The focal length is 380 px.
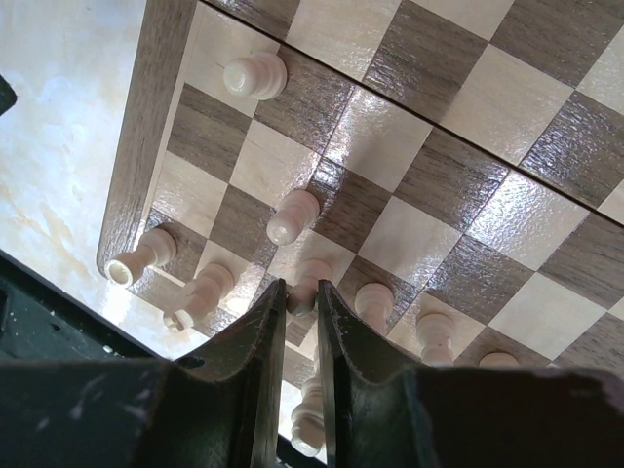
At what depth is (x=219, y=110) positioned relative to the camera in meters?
0.149

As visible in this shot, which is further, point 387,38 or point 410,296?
point 410,296

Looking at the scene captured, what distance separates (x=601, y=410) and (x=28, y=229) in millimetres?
287

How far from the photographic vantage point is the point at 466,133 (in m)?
0.131

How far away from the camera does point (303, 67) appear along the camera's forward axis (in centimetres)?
13.5

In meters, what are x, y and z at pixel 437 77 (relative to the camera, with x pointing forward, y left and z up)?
(0.126, -0.042, 0.053)

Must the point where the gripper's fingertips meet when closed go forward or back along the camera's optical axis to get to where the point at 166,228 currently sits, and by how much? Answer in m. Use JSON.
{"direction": "forward", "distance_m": 0.030}

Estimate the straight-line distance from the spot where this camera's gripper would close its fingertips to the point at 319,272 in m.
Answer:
0.015

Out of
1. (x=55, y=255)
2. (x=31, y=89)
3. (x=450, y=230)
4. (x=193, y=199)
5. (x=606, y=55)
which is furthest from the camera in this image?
(x=55, y=255)

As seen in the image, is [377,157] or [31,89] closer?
[377,157]

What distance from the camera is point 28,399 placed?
31mm

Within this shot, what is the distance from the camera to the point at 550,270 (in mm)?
141

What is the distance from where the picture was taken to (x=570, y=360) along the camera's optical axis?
0.153m

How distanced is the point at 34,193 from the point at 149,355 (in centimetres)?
12.5

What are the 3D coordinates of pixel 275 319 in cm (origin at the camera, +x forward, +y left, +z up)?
(10.3, 1.0, -2.2)

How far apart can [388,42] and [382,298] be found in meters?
0.096

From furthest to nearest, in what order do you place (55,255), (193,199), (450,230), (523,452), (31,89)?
1. (55,255)
2. (31,89)
3. (193,199)
4. (450,230)
5. (523,452)

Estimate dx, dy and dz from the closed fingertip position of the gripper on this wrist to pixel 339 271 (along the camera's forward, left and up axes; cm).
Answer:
(1.5, -1.6, 0.5)

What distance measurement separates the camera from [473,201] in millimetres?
139

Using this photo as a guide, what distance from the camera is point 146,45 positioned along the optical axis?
14.6cm

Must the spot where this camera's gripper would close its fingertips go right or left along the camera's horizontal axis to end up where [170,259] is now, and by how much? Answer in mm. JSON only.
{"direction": "left", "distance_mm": 63}

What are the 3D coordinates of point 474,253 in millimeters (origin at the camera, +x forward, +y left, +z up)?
(146, -62, -6)

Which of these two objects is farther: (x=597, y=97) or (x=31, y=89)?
(x=31, y=89)

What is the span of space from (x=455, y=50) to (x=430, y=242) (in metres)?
0.068

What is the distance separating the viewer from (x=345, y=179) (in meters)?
0.148
